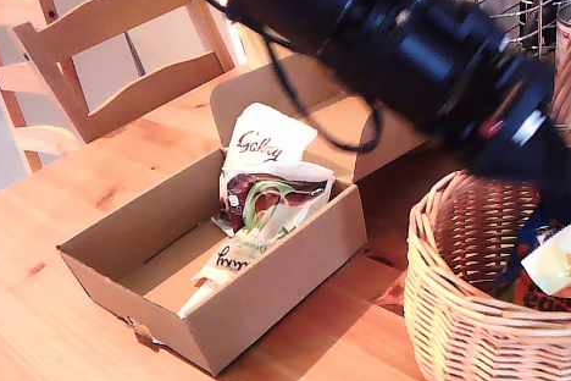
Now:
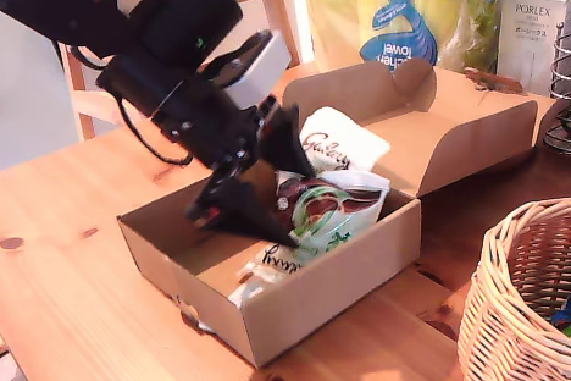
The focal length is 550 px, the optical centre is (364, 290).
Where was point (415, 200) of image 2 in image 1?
[351, 186]
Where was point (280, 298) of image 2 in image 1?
[227, 301]
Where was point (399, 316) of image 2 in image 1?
[353, 304]
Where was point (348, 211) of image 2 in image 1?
[293, 204]
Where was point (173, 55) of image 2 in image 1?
moved
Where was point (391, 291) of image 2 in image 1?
[343, 280]
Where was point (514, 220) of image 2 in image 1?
[438, 192]
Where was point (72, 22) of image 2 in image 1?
moved
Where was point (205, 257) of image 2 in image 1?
[155, 274]
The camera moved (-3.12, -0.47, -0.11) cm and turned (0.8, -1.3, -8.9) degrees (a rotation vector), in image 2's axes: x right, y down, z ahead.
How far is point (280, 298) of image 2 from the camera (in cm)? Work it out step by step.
Match in image 1: (227, 301)
Lens distortion: small
Corrected for the turn = (227, 301) rotated by (-0.8, 1.3, 8.9) degrees = (239, 288)
Parallax in x = 239 − 280 = -41 px
Pixels from centre = 239 − 364 = -125 px
Depth = (focal length × move right − pixels from centre × move ahead) / parallax = (550 × (-3.12) − (-125) × (-0.11)) / (-41) = (-1716 − 13.75) / (-41) = -1729.75 / (-41) = 42.2 cm
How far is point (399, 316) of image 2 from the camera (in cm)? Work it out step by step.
Match in image 1: (353, 304)
Lens distortion: small
Corrected for the turn = (353, 304) rotated by (-0.8, 1.3, 8.9) degrees = (363, 311)
Parallax in x = 363 − 399 = -36 px
Pixels from centre = 363 − 364 = -1 px
Depth = (focal length × move right − pixels from centre × move ahead) / parallax = (550 × (-3.12) − (-1) × (-0.11)) / (-36) = (-1716 − 0.11) / (-36) = -1716.11 / (-36) = 47.7 cm
